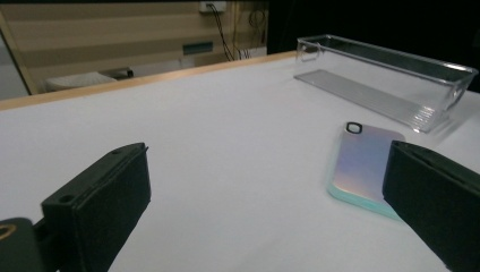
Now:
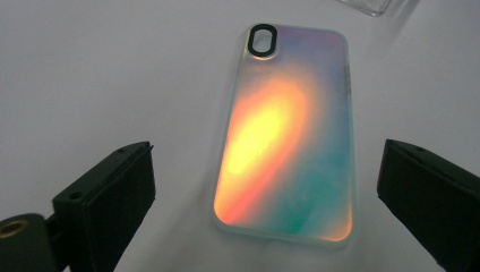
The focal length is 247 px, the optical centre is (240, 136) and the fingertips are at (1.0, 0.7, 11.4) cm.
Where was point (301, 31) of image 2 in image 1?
[377, 129]
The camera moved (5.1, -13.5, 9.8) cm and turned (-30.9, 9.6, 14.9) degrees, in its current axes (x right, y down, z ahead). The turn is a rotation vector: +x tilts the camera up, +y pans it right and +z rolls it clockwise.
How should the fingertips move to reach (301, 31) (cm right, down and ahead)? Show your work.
Same point in image 1: (377, 129)
Lens distortion: small
Corrected for the turn = (377, 129) rotated by (30.9, -9.6, -14.9) degrees = (324, -51)
Disparity in y = -51 - 31 = -82 px
Pixels from centre = -51 - 136 = -187 px
Depth = (focal length * move down - pixels from centre * move ahead) / disparity = (247 * (-13.5) - (-187) * 9.8) / (-82) = (-3334.5 - (-1832.6)) / (-82) = -1501.9 / (-82) = 18.3 cm
Right of the camera = (x - centre x) * depth / focal length = (301 - 240) * 18.3 / 247 = 4.5 cm
Down from the camera = (y - centre y) * depth / focal length = (31 - 136) * 18.3 / 247 = -7.8 cm
Offset = (right, down, depth) - fingertips = (4.5, -7.8, 18.3) - (1.0, 0.7, 11.4) = (3.5, -8.5, 6.9) cm
If I closed now, would that point be between the fingertips? no
